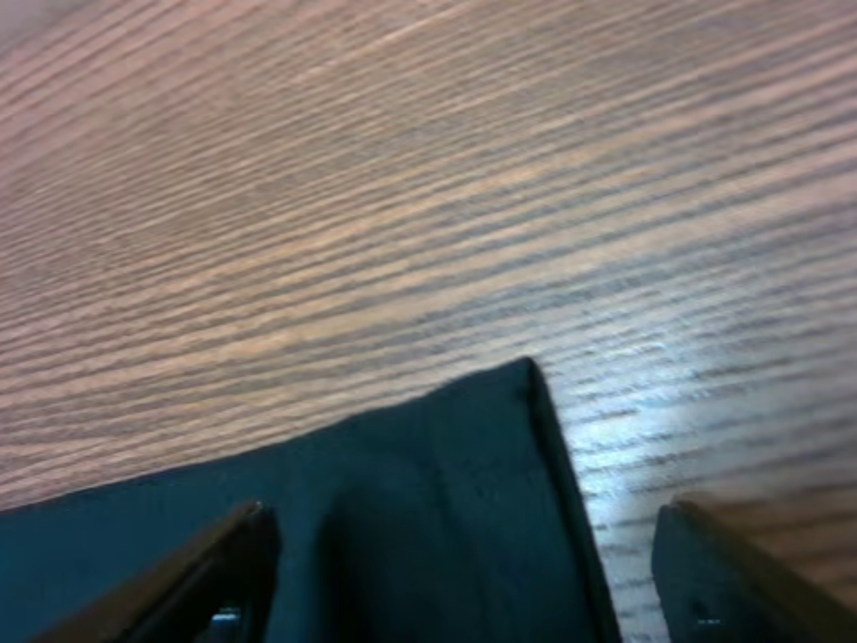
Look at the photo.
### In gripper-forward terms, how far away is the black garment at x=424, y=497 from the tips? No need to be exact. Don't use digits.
Two centimetres.

